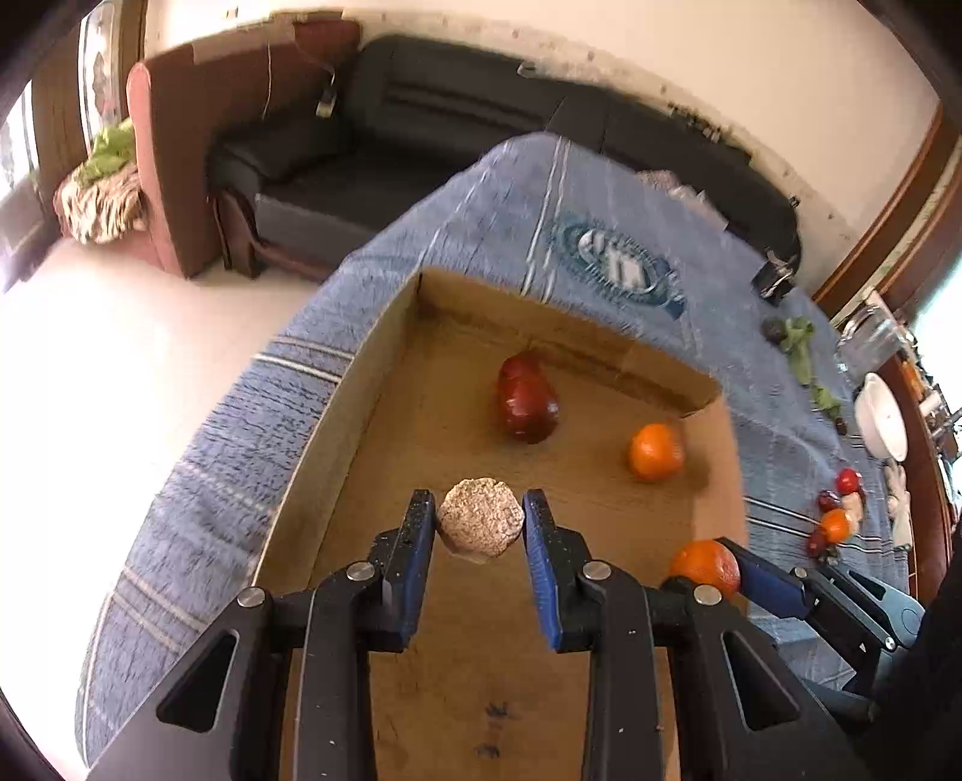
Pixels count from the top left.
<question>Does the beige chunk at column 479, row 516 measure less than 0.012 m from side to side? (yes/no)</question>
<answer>No</answer>
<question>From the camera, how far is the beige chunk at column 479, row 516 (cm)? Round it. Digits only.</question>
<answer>11</answer>
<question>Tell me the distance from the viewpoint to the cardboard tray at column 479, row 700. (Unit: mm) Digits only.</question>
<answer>115</answer>
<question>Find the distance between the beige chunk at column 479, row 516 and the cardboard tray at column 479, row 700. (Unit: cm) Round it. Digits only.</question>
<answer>9</answer>
